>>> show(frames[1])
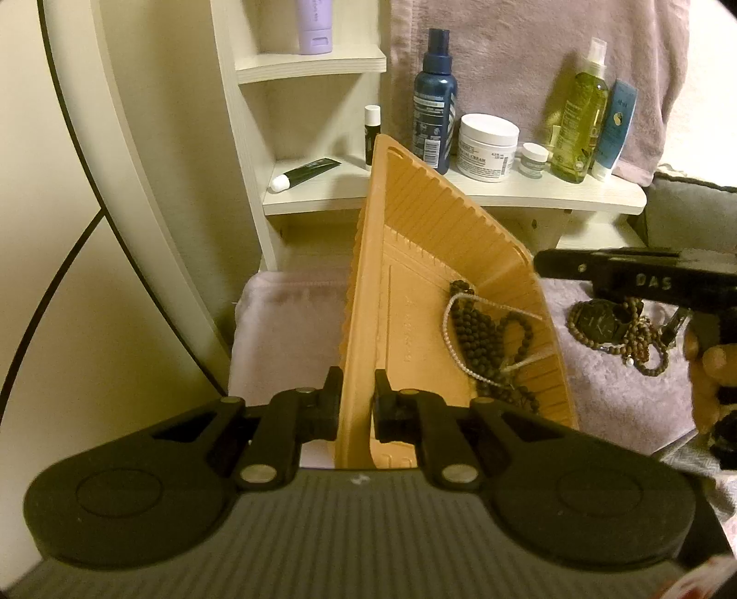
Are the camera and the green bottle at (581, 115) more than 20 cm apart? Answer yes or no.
yes
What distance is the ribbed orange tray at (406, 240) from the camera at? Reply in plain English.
The distance from the camera to the ribbed orange tray at (406, 240) is 31.9 cm.
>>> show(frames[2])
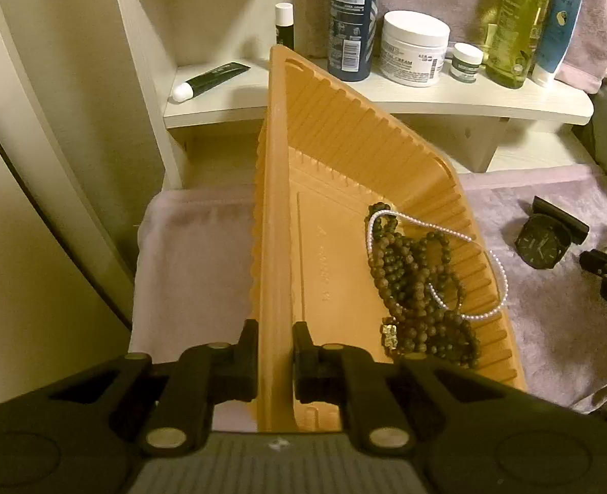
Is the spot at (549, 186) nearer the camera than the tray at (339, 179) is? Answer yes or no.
no
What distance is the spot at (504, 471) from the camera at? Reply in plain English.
From the look of it, the spot at (504, 471) is 4.8 cm from the camera.
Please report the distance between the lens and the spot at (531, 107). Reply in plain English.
From where the picture was taken, the spot at (531, 107) is about 32.9 cm away.
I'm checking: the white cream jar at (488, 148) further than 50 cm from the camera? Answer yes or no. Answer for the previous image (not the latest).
no
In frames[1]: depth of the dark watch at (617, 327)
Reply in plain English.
From where the picture was taken, the dark watch at (617, 327) is about 29.5 cm away.
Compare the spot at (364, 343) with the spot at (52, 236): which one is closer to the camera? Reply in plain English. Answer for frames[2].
Checking the spot at (364, 343) against the spot at (52, 236), the one with less depth is the spot at (364, 343).
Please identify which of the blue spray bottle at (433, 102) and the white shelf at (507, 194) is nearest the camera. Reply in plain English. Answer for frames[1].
Of the blue spray bottle at (433, 102) and the white shelf at (507, 194), the lower depth value goes to the blue spray bottle.
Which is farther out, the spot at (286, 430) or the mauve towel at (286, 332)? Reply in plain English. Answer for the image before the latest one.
Between the spot at (286, 430) and the mauve towel at (286, 332), the object deeper in the scene is the mauve towel at (286, 332).
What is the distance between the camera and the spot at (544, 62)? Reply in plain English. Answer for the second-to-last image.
The z-distance from the camera to the spot at (544, 62) is 27.5 cm.
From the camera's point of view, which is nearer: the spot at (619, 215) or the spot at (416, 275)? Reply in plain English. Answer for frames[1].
Between the spot at (619, 215) and the spot at (416, 275), the lens is nearest to the spot at (416, 275).
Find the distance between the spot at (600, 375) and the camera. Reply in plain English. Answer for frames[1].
The depth of the spot at (600, 375) is 28.2 cm.
